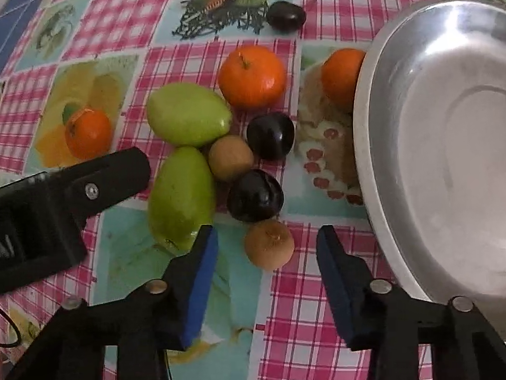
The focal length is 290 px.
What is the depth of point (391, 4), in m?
0.19
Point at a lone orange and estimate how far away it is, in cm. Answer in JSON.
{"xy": [89, 133], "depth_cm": 16.9}
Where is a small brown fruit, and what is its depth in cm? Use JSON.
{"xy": [269, 243], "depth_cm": 13.5}
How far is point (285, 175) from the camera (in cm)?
16.7
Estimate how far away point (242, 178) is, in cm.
14.6
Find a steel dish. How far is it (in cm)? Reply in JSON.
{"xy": [494, 166], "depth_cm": 14.4}
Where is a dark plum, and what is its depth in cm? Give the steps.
Position in the image: (255, 196)
Opposite edges: (226, 203), (282, 188)
Size in the image = √((282 - 226)² + (203 - 188)²) = 58 px
Physical size ≈ 3.0 cm
Depth = focal length × physical size / size in the image = 290 × 3.0 / 58 = 15.0 cm
